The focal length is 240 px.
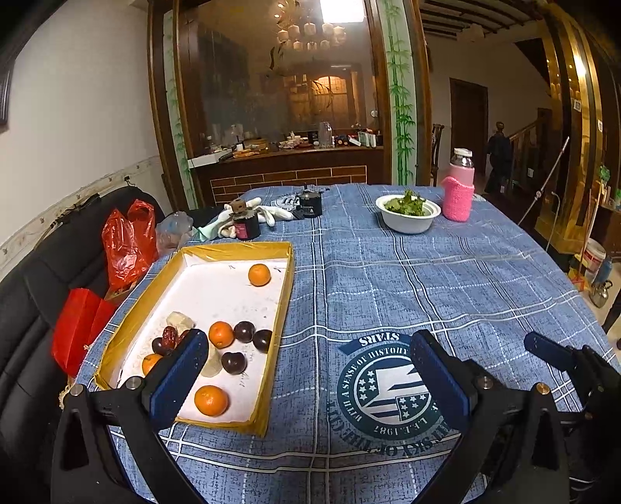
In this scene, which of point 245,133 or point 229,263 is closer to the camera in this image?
point 229,263

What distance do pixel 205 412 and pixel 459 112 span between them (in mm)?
5284

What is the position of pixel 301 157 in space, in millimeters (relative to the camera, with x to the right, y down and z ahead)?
(-46, -577, 1245)

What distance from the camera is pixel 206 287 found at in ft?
1.264

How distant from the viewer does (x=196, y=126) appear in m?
1.294

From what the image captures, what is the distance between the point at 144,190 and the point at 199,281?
1543 millimetres

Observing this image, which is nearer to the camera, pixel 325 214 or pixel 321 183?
pixel 325 214

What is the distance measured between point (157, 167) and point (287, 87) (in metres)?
1.175

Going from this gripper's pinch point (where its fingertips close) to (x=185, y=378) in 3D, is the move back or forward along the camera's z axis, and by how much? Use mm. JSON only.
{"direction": "back", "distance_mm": 54}

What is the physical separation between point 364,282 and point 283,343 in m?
0.153

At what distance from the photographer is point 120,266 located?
72.2cm

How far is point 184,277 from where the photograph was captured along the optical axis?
1.355 ft

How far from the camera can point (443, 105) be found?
331.2 cm

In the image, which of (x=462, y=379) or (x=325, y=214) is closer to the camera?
(x=462, y=379)

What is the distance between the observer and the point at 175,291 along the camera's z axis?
1.236ft

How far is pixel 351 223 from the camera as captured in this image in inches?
21.12

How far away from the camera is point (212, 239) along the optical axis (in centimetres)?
52.1

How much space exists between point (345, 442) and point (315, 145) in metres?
1.446

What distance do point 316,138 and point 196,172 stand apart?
2.669 ft

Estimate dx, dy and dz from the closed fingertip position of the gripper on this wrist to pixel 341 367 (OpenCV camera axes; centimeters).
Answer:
(3.6, 8.3, 11.3)

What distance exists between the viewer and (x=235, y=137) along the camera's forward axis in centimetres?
135.4

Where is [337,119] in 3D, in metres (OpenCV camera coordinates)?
(0.172, -0.872, 1.286)

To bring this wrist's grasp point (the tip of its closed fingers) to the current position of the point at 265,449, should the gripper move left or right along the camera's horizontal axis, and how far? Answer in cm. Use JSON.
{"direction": "left", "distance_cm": 4.0}

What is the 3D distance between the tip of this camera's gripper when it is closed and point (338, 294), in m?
0.217

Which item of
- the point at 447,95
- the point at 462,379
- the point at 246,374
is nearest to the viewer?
the point at 462,379

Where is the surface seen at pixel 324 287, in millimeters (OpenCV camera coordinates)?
(23, 41, 364)

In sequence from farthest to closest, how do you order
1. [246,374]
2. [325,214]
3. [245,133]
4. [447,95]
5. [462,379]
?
[447,95]
[245,133]
[325,214]
[246,374]
[462,379]
